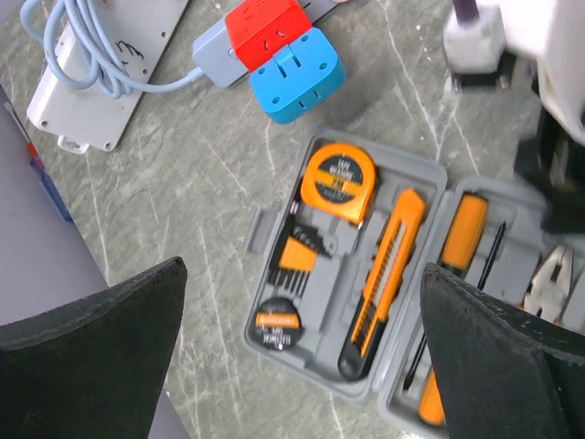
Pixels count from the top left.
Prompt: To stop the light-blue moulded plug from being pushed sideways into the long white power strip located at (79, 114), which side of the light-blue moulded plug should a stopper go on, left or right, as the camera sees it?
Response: left

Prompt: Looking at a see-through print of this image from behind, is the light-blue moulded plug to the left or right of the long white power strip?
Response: left

